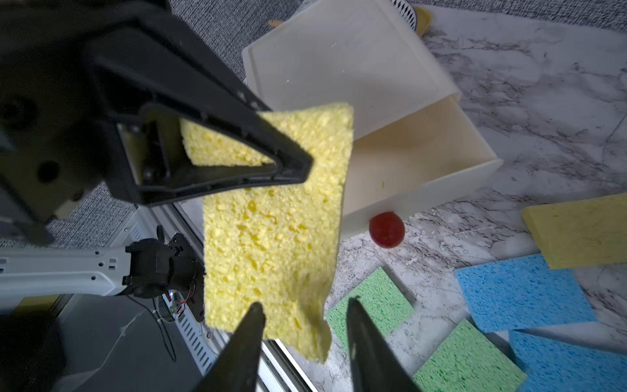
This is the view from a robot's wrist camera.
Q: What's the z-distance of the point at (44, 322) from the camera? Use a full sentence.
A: The point at (44, 322) has a depth from the camera of 60.2 cm.
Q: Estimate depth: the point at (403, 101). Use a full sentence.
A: The camera is separated from the point at (403, 101) by 19.8 cm.
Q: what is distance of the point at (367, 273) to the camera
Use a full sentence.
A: The point at (367, 273) appears at a camera distance of 36.4 cm.
